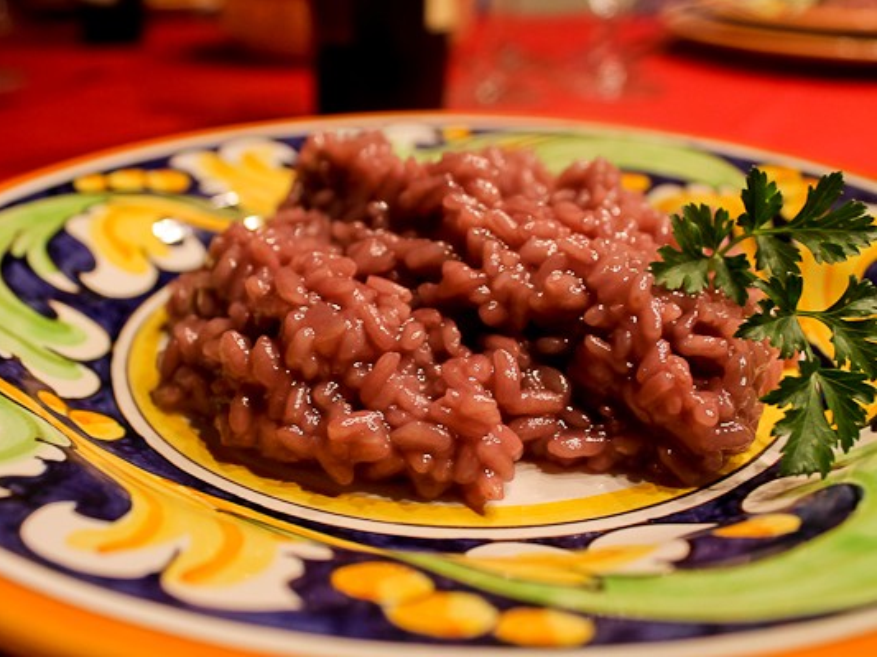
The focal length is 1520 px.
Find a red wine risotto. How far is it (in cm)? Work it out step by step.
Pixel: (459, 330)
Edges: (168, 305), (775, 354)
Apparent size = √((775 − 168)² + (354 − 305)²) = 609 px
Physical size ≈ 13.5 cm
Distance = focal length × physical size / apparent size = 1520 × 13.5 / 609 = 33.7 cm
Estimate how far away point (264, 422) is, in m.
0.334
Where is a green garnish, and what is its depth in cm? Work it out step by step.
Pixel: (779, 310)
Edges: (749, 175), (848, 448)
Apparent size = √((848 − 749)² + (448 − 175)²) = 290 px
Physical size ≈ 6.3 cm
Distance = focal length × physical size / apparent size = 1520 × 6.3 / 290 = 33.0 cm
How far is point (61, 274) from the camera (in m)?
0.405
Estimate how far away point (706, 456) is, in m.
0.331
